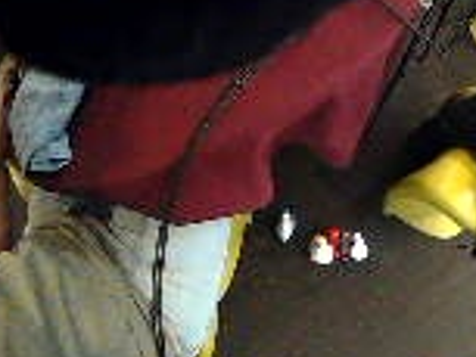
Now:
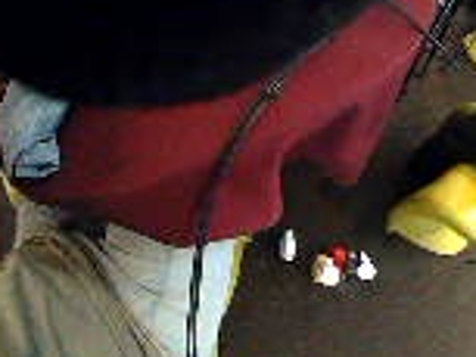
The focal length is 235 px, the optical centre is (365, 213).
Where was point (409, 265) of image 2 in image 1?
[404, 247]
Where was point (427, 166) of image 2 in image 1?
[422, 149]
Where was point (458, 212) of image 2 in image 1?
[450, 196]
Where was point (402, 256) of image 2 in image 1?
[398, 237]
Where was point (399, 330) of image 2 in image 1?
[393, 310]
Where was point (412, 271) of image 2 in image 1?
[406, 253]
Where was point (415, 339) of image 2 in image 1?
[408, 320]
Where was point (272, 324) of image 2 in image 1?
[270, 301]
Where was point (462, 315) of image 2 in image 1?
[456, 298]
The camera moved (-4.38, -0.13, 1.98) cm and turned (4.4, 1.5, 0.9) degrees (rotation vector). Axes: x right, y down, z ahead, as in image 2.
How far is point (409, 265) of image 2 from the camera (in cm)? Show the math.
Same point in image 1: (404, 247)
Lens distortion: small
With the camera's turn undone = (404, 247) rotated by (-4.4, -1.5, -0.9) degrees = (399, 265)
Disparity in x = 399 − 409 = -10 px
Pixels from centre = 399 − 365 = 34 px
Depth = (focal length × move right − pixels from centre × move ahead) / disparity = (235 × (-4.38) − 34 × 1.98) / (-10) = (-1029.3 − 67.32) / (-10) = -1096.62 / (-10) = 109.7 cm
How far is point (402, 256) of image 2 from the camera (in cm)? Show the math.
Same point in image 1: (398, 237)
Lens distortion: small
With the camera's turn undone = (398, 237) rotated by (-4.4, -1.5, -0.9) degrees = (393, 255)
Disparity in x = 393 − 402 = -9 px, too small to triangulate
Estimated depth ≈ 112.1 cm
